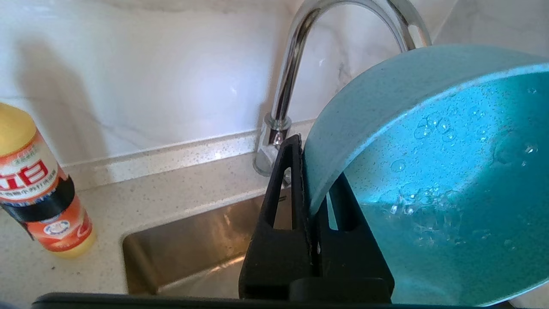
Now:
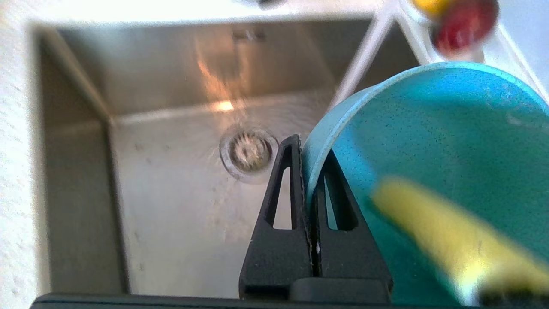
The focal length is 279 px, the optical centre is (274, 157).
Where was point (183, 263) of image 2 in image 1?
out of view
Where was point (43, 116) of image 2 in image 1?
out of view
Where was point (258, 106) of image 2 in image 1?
hidden
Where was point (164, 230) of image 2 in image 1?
out of view
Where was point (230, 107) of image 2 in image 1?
hidden
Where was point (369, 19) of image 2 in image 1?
hidden
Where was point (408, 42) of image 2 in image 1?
hidden
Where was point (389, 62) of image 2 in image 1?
hidden
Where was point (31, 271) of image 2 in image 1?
out of view
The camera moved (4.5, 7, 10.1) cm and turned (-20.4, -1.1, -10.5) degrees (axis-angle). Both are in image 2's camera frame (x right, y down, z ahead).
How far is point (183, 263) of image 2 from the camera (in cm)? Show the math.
Same point in image 1: out of view, so can't triangulate
Depth ≈ 43.4 cm
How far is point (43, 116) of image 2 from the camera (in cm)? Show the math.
Same point in image 1: out of view, so can't triangulate
Depth ≈ 26.6 cm
